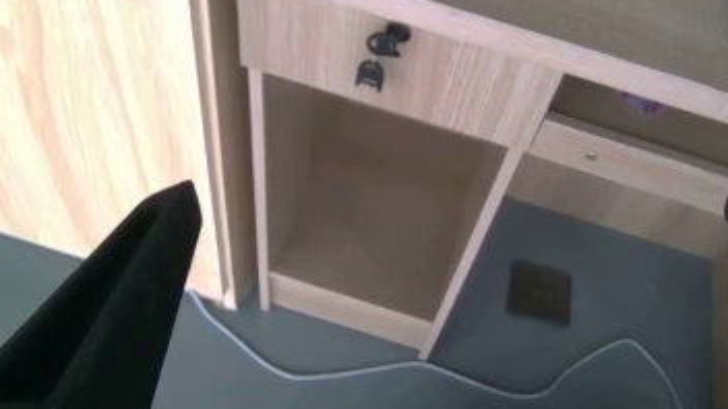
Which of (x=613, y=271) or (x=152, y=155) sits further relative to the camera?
(x=613, y=271)

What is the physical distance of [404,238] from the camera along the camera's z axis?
1.092 metres

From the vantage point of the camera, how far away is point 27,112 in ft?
2.662

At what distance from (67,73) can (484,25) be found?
17.82 inches

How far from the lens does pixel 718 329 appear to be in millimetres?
1173

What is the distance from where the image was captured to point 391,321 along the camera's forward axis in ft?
3.416

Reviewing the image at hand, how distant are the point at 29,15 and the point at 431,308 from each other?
647 mm

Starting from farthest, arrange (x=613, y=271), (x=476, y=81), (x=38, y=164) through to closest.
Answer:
(x=613, y=271), (x=38, y=164), (x=476, y=81)

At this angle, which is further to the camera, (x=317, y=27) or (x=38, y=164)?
(x=38, y=164)

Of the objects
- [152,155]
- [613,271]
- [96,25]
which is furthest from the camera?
[613,271]

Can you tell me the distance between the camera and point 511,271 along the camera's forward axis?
4.042 feet

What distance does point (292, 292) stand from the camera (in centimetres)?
106.4

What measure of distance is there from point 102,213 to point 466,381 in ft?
2.023

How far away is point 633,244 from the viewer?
1.299 meters

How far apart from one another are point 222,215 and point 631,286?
784mm

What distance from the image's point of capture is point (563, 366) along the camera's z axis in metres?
1.135

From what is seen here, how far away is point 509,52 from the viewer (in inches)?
21.70

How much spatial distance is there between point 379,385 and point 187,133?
1.770 feet

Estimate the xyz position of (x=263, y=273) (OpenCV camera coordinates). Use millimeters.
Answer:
(-152, 106, 1031)

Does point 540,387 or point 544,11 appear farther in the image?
point 540,387

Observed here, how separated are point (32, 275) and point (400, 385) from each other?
631mm

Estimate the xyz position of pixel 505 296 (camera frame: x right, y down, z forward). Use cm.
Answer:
(25.3, 16.6, 120.1)

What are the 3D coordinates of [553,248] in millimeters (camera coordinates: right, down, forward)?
(358, 85, 1271)
